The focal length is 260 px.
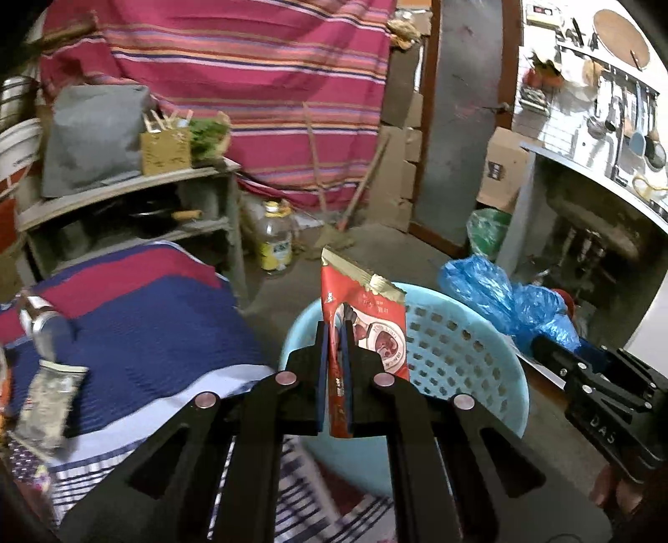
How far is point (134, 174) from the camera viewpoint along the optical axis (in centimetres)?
56.9

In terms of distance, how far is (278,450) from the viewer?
0.049 metres

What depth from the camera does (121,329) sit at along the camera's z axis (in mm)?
207

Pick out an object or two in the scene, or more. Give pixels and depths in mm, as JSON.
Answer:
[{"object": "light blue basket", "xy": [459, 355], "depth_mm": 300}, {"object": "red snack packet", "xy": [376, 322], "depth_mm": 146}, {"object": "littered table", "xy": [138, 334], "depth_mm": 208}]

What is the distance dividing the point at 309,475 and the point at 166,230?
80.4 cm

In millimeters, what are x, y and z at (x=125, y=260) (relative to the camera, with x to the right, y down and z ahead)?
(-328, -9, 307)

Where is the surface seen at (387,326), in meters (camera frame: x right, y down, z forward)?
(0.032, 0.036, 0.150)

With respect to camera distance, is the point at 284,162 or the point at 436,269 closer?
the point at 284,162

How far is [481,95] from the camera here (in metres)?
1.001

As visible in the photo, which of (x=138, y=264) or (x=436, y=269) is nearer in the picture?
(x=138, y=264)

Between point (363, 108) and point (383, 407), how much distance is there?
1.566 meters

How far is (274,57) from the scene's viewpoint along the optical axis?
87.4cm

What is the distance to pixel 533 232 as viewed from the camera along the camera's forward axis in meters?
1.003

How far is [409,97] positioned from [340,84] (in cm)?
47.7

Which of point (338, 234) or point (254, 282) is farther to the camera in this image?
point (338, 234)

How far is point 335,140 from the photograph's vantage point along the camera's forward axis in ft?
4.334

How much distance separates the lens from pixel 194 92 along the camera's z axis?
76.1cm

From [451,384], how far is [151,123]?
0.960 metres
